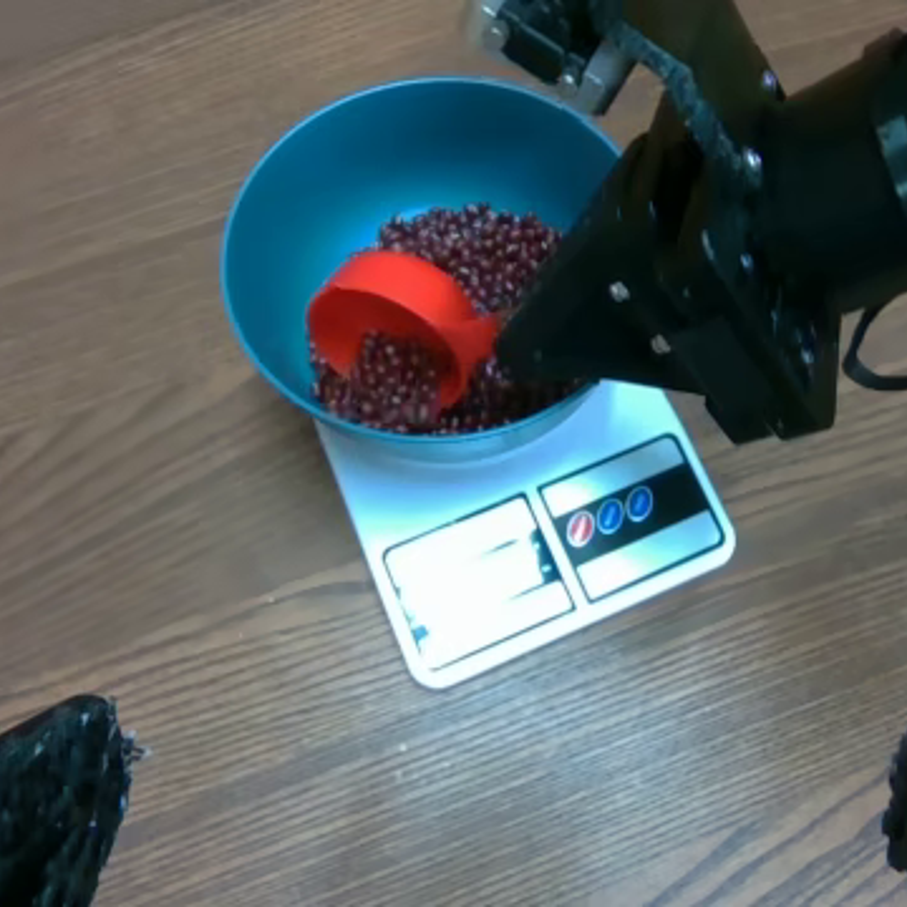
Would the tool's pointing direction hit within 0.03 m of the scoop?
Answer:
nope
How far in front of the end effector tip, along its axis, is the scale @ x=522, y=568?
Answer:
~0.224 m
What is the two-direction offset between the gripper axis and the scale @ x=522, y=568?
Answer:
0.001 m to the left, 0.126 m down
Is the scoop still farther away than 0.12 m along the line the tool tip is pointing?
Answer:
yep
